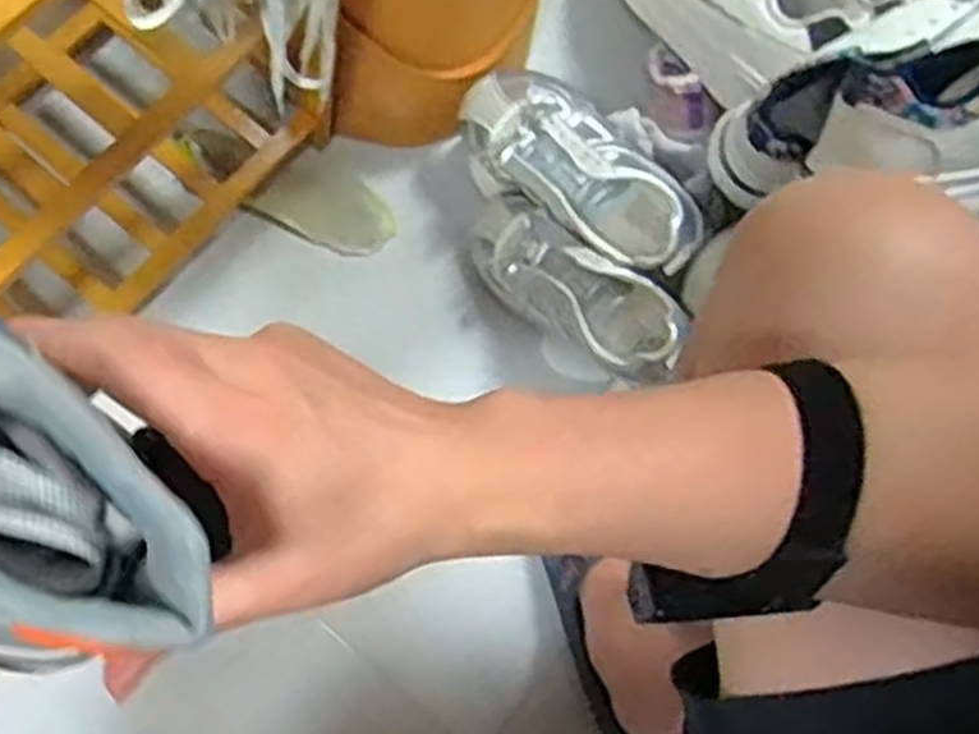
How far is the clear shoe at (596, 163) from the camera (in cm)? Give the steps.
Edges: (463, 105), (705, 237)
Physical span across the line of sight ≈ 24.3 cm
Span in the image = √((705 − 463)² + (237 − 105)²) = 276 px
Focal length ≈ 990 px
Distance = focal length × physical span / span in the image = 990 × 24.3 / 276 = 87.2 cm
